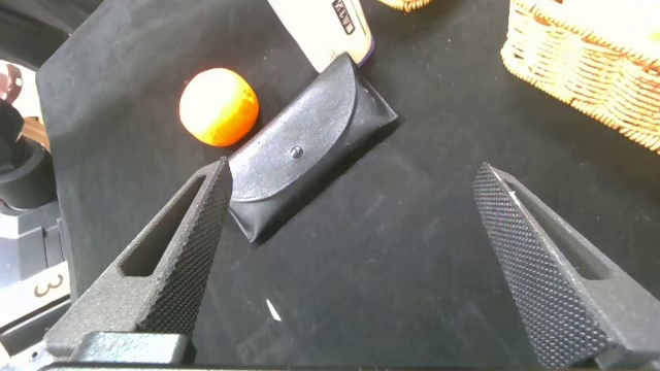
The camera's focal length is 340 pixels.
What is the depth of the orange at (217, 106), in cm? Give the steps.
Real size ≈ 7.4 cm
Endpoints: (191, 80), (245, 134)
Size in the image = √((245 − 191)² + (134 − 80)²) = 76 px
Distance = focal length × real size ÷ size in the image = 340 × 7.4 ÷ 76 = 33.1 cm
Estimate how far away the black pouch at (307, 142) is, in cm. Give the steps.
Real size ≈ 15.7 cm
Endpoints: (232, 213), (369, 86)
Size in the image = √((369 − 232)² + (213 − 86)²) = 187 px
Distance = focal length × real size ÷ size in the image = 340 × 15.7 ÷ 187 = 28.5 cm
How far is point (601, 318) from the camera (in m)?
0.07
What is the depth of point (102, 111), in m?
0.48
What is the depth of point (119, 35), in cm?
55.4
